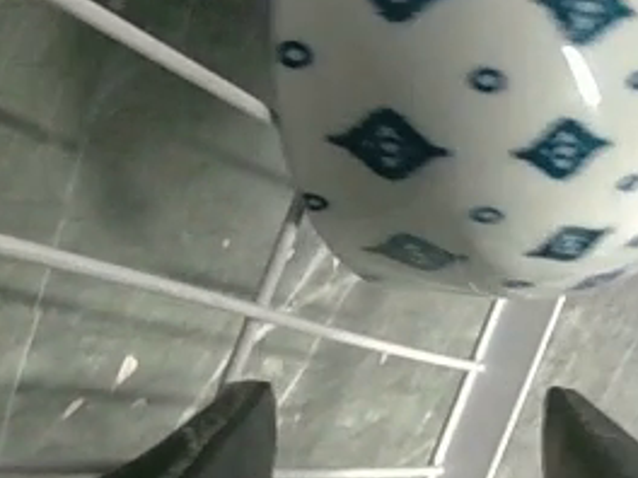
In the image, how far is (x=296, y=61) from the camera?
113mm

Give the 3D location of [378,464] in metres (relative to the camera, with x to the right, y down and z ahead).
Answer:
(0.019, 0.072, 0.298)

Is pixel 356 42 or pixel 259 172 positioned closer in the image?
pixel 356 42

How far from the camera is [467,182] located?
11.6cm

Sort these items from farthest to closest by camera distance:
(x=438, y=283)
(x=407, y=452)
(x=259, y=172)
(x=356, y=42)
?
(x=407, y=452)
(x=259, y=172)
(x=438, y=283)
(x=356, y=42)

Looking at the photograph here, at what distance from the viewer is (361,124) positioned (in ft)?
0.377

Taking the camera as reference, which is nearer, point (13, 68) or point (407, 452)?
point (13, 68)

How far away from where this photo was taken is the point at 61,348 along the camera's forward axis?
0.584ft

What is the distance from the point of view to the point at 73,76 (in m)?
0.161

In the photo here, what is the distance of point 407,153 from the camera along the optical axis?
0.116 metres

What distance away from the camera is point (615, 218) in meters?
0.123

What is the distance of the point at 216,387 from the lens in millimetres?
219

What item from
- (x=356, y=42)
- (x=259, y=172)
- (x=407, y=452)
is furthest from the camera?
(x=407, y=452)

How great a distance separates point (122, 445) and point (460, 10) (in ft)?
0.428

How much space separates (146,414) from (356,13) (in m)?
0.121

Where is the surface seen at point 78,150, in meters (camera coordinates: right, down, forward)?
(-0.041, -0.015, 0.167)

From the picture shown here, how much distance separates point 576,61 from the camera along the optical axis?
0.348 feet

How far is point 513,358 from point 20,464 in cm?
10.8

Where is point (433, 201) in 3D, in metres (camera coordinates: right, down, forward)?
(0.015, -0.005, 0.120)

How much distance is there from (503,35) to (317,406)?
0.167 metres

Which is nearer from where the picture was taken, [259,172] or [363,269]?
[363,269]

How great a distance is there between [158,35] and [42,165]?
31 millimetres
